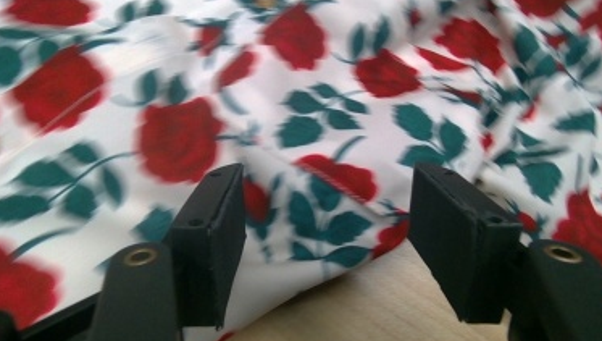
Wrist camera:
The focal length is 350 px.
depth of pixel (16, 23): 142mm
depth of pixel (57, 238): 111mm
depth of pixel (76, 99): 131mm
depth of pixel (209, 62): 153mm
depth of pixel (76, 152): 124mm
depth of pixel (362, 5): 162mm
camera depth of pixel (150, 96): 138mm
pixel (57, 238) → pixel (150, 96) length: 61mm
